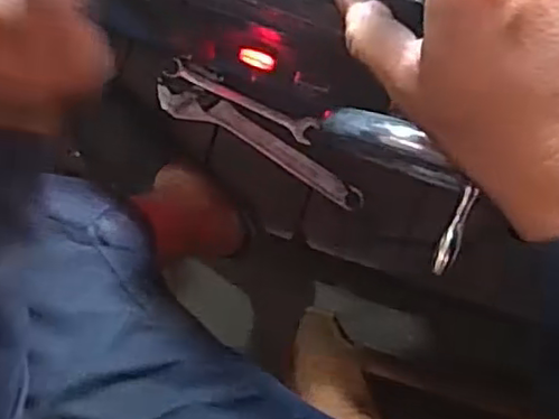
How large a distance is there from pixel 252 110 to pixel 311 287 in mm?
305

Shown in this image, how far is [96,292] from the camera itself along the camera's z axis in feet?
1.427

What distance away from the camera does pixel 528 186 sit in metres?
0.258

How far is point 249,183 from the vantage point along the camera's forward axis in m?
0.919

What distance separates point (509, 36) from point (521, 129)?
0.033 metres

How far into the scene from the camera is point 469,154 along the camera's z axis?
270 mm

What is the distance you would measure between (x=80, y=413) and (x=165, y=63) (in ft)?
1.818

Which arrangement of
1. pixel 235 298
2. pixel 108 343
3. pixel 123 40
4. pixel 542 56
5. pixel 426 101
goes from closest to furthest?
pixel 542 56
pixel 426 101
pixel 108 343
pixel 123 40
pixel 235 298

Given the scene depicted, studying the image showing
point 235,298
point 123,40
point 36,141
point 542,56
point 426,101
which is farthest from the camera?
point 235,298

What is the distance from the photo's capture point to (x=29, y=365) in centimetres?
38.3

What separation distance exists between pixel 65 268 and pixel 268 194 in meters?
0.510

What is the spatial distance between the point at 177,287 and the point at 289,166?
0.812ft

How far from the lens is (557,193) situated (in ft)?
0.833

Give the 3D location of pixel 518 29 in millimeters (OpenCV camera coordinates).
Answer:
(81, -61, 242)

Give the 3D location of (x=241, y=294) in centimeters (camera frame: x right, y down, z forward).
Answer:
(-5.5, 12.2, 102.2)

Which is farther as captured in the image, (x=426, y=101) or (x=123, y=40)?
(x=123, y=40)

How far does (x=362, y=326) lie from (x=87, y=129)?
50.6 cm

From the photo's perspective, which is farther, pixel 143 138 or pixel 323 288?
pixel 323 288

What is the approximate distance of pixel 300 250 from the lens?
1047mm

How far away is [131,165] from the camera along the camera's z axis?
891 millimetres

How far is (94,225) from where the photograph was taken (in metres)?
0.535

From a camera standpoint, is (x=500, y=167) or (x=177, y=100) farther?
(x=177, y=100)

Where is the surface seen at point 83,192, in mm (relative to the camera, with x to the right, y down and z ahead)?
(-159, -14, 572)
